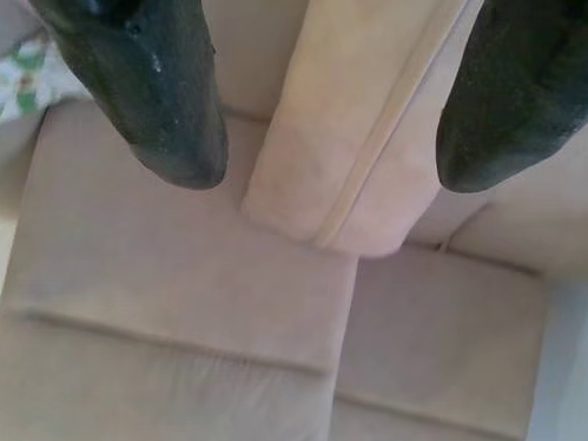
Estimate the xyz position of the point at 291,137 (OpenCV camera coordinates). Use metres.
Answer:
(-0.003, -0.110, 0.634)

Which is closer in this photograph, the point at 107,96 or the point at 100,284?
the point at 107,96

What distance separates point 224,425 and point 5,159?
579 millimetres

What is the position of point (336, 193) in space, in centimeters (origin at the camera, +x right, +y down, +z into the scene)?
(5.8, -3.6, 65.7)

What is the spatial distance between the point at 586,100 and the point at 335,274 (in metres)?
0.747

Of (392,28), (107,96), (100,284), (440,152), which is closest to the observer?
(107,96)

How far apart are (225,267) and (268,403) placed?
23.1cm

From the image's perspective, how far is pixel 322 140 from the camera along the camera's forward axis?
603 millimetres

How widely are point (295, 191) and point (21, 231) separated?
1.551ft

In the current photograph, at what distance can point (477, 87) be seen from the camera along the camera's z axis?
0.263ft

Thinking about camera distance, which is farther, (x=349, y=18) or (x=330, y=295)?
(x=330, y=295)

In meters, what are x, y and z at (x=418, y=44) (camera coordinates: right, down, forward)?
(0.122, -0.172, 0.465)

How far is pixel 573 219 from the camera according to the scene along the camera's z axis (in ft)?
3.078

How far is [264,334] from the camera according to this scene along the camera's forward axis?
78.7cm

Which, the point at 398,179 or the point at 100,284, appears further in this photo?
the point at 100,284

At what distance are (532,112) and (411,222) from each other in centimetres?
67.4

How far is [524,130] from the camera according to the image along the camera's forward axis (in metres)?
0.073

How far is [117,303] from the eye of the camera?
0.778 meters

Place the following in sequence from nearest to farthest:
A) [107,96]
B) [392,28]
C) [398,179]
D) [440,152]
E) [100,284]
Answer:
[107,96], [440,152], [392,28], [398,179], [100,284]

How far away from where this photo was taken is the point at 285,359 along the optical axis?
0.787 metres

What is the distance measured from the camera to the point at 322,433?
77.2cm

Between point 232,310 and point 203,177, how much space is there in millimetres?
714

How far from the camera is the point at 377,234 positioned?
73.0 cm
